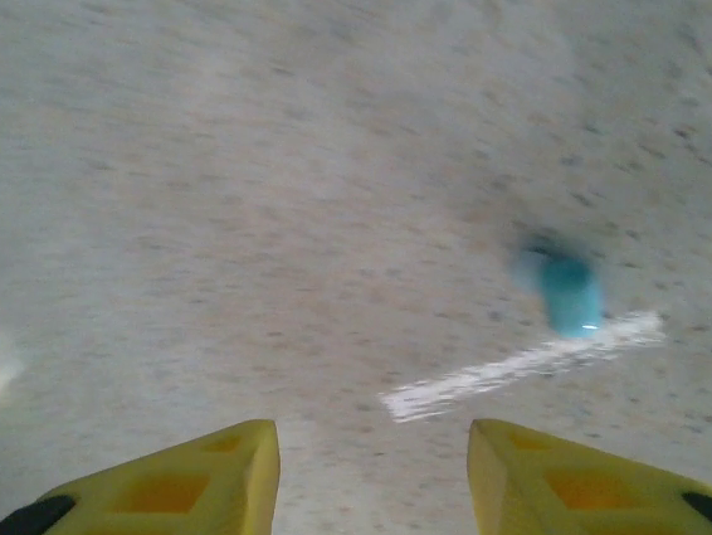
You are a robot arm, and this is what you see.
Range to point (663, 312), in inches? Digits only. 5.0
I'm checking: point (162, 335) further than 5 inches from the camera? yes
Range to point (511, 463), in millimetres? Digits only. 71
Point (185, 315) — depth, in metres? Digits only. 0.212
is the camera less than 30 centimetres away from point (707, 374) yes
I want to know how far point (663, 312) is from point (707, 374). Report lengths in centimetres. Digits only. 2.1
